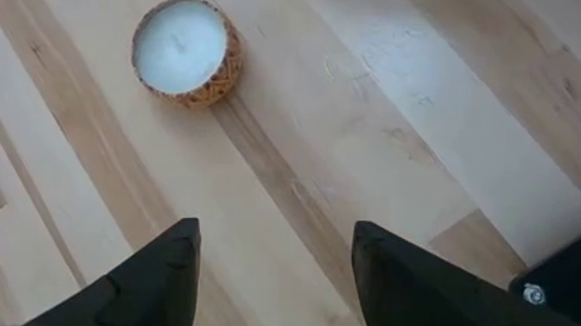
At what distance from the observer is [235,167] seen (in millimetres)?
275

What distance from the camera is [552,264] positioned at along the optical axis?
234 millimetres

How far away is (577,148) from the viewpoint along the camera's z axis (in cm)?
25.4

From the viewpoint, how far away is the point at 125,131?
11.31 inches

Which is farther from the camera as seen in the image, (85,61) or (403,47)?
(85,61)

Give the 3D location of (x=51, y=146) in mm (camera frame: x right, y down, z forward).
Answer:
(-162, -11, 293)

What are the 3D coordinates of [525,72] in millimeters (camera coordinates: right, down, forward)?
(124, -49, 261)

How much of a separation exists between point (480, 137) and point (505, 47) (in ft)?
0.169

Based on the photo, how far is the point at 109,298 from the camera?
65 mm

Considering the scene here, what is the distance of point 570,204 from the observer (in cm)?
25.1

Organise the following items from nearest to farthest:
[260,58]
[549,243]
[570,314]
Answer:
1. [570,314]
2. [549,243]
3. [260,58]

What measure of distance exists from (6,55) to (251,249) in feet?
0.739

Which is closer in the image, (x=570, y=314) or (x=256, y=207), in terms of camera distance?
(x=570, y=314)

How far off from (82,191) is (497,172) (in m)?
0.247

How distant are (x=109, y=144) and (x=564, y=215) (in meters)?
0.262

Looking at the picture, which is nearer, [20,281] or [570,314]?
[570,314]

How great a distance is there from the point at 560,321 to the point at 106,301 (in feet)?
0.208

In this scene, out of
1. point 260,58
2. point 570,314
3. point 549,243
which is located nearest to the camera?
point 570,314

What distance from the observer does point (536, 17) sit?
0.865 ft

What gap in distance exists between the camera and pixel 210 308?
0.268 metres

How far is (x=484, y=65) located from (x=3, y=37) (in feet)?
1.047

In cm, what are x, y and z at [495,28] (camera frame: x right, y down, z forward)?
(11.1, -7.4, 26.6)

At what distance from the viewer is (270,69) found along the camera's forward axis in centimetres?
28.0
